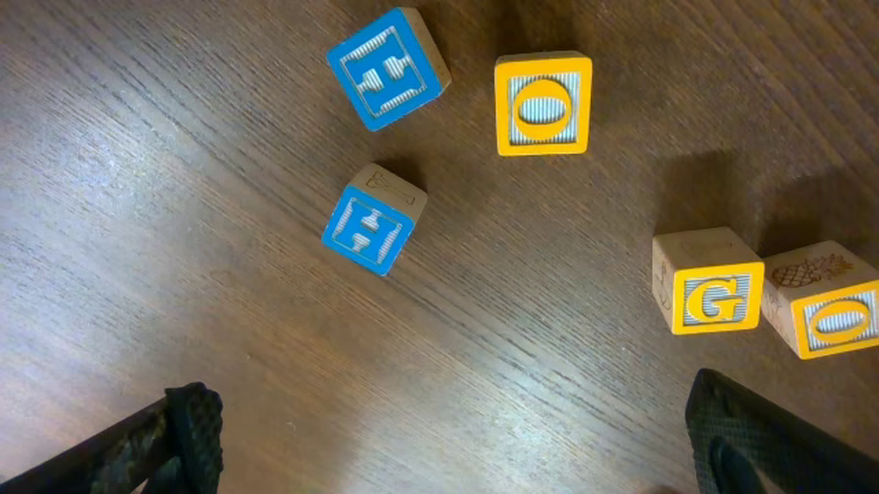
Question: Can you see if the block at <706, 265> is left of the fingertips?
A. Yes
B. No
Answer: B.

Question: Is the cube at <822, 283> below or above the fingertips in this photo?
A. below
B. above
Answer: B.

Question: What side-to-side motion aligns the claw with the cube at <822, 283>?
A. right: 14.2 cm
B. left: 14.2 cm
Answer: A.

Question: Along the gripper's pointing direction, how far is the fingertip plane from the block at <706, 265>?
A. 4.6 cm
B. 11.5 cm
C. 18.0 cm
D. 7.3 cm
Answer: D.

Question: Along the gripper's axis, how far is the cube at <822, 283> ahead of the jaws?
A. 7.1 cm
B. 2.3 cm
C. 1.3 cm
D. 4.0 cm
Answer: A.

